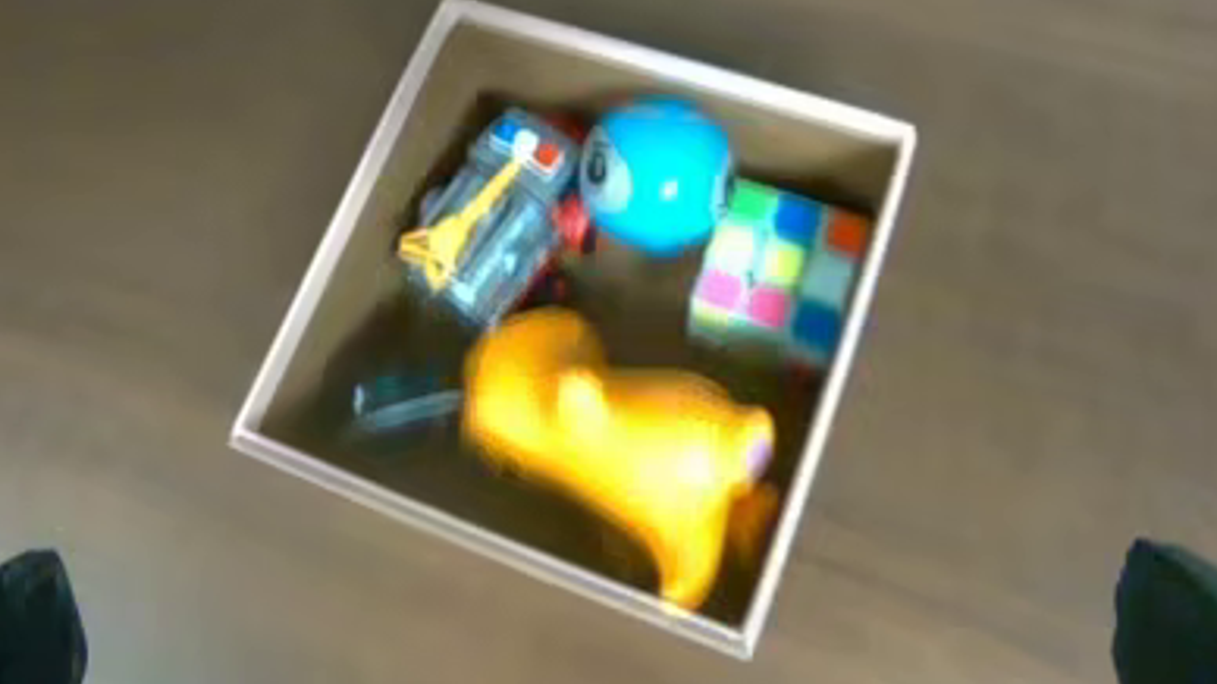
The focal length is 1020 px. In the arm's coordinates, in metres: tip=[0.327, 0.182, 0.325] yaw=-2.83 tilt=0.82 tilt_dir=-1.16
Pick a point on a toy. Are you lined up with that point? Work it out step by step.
Toy: at (635, 440)
Spot straight below the gripper: (658, 636)
Gap right in the image ~ -0.003 m
Gap up in the image ~ 0.061 m
Image right, in the arm's axes = (cos(yaw), sin(yaw)) = (cos(-2.83), sin(-2.83)) = (-0.952, -0.307)
Image up, in the arm's axes = (-sin(yaw), cos(yaw)) = (0.307, -0.952)
Move = gap right * image right + gap up * image up = -0.003 * (-0.952, -0.307) + 0.061 * (0.307, -0.952) = (0.022, -0.057) m
New position = tip + move = (0.327, 0.182) + (0.022, -0.057) = (0.349, 0.125) m
Length of the move = sqrt(0.022**2 + (-0.057)**2) = 0.061 m
Lined up (within 0.02 m)? 0.061 >= 0.02, so no
